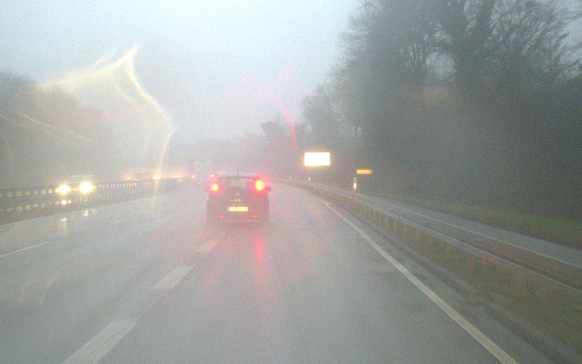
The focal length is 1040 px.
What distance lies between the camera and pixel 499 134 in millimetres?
49711

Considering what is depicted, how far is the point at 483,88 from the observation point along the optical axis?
6376 centimetres

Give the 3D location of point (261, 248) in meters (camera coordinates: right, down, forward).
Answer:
(-0.70, 1.74, 26.03)

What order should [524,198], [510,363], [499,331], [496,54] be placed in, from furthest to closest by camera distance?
[496,54] > [524,198] > [499,331] > [510,363]

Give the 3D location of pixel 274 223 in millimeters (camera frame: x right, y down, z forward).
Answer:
(-360, 1129, 26042)

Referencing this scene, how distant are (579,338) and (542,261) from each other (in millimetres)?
7750

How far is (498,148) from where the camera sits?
50794mm

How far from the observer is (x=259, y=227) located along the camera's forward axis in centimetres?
2620

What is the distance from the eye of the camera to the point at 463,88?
210 ft

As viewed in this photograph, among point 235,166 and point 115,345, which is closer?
point 115,345

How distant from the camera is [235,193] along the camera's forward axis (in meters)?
26.2

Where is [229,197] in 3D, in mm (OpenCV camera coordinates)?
(-1508, 480, 26170)

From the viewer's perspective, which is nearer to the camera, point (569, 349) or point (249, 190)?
point (569, 349)

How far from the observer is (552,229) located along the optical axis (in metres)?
27.8

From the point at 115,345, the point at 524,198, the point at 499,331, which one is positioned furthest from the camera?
the point at 524,198

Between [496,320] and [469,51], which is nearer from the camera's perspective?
[496,320]

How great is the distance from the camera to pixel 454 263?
16109 millimetres

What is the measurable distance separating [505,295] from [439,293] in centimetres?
107

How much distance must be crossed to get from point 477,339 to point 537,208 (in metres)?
27.9

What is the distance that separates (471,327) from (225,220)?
643 inches

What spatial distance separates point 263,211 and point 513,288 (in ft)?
45.7

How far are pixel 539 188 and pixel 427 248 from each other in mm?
21571

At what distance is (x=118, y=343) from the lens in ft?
29.0
